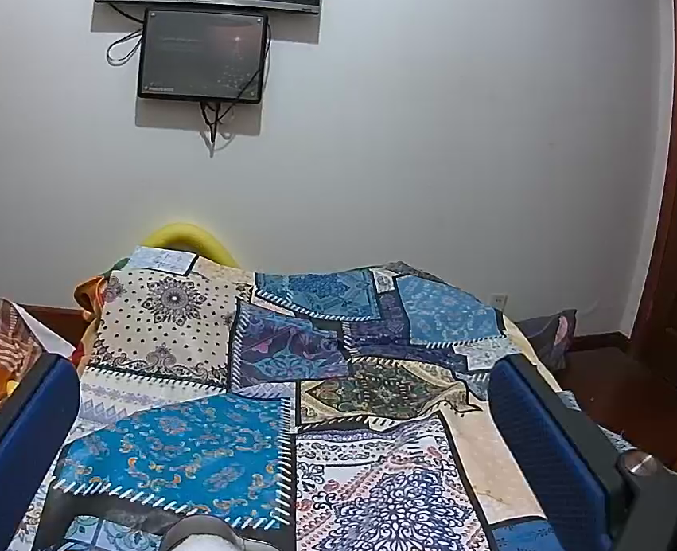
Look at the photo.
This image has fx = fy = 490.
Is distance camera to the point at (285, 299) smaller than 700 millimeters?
No.
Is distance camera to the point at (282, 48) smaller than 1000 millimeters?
No.
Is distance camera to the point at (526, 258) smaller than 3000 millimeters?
Yes.
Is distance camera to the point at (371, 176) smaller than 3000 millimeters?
Yes.
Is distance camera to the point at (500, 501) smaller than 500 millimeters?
Yes.
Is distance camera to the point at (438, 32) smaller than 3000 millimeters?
Yes.
